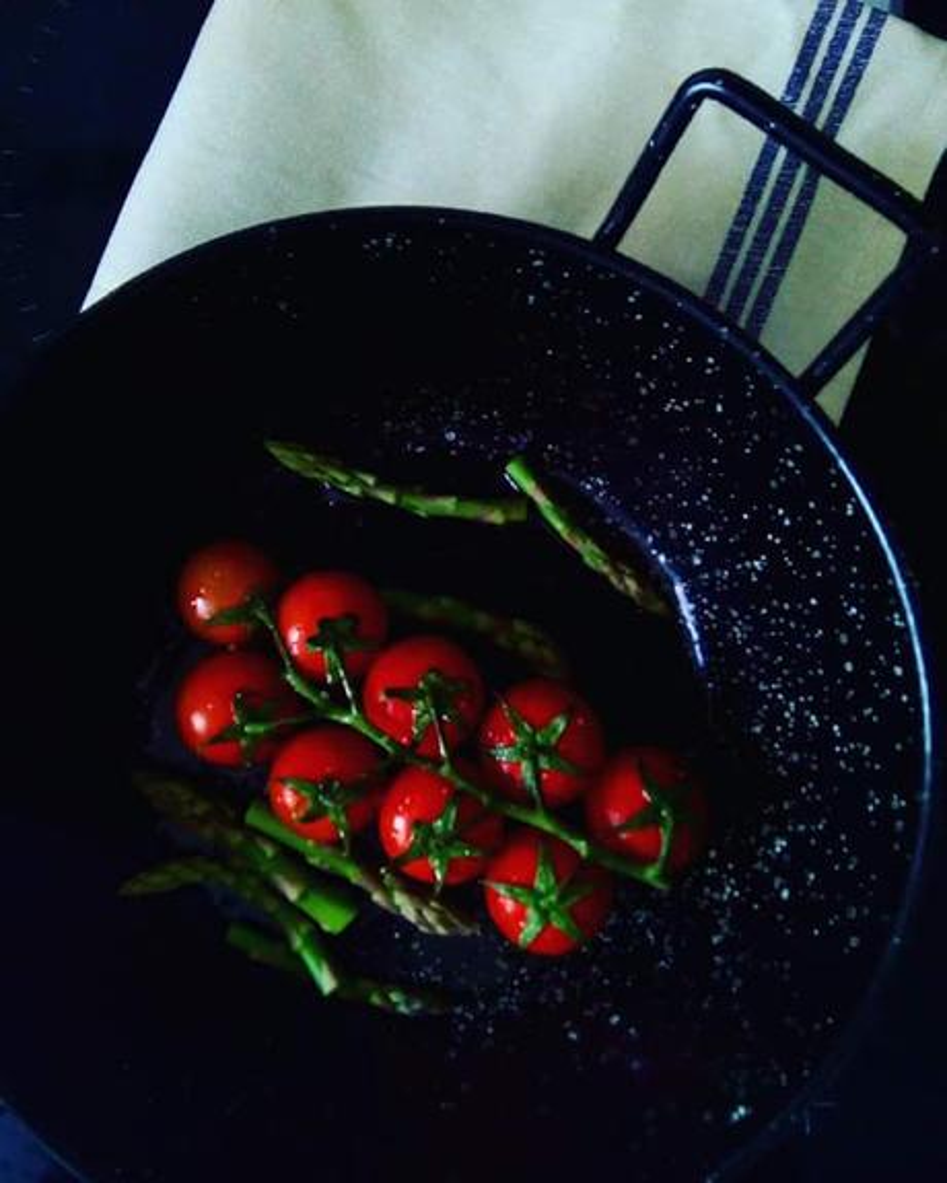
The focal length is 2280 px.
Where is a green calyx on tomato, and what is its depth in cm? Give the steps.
Position in the image: (546, 900)
Edge pixels: (538, 848), (577, 943)
Span in the image = √((577 − 538)² + (943 − 848)²) = 103 px
Real span ≈ 2.3 cm
Distance from the camera = focal length × real span / span in the image = 2280 × 2.3 / 103 = 50.9 cm
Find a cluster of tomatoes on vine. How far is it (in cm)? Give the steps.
Position in the image: (435, 731)
Edge pixels: (180, 612), (674, 871)
Span in the image = √((674 − 180)² + (871 − 612)²) = 558 px
Real span ≈ 13.2 cm
Distance from the camera = focal length × real span / span in the image = 2280 × 13.2 / 558 = 53.9 cm
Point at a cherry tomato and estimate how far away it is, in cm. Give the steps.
Position in the image: (546, 893)
Edge pixels: (495, 854), (598, 930)
Span in the image = √((598 − 495)² + (930 − 854)²) = 128 px
Real span ≈ 3.0 cm
Distance from the camera = focal length × real span / span in the image = 2280 × 3.0 / 128 = 53.4 cm
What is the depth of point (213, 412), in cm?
56.6
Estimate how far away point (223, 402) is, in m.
0.566
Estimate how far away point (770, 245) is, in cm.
55.2
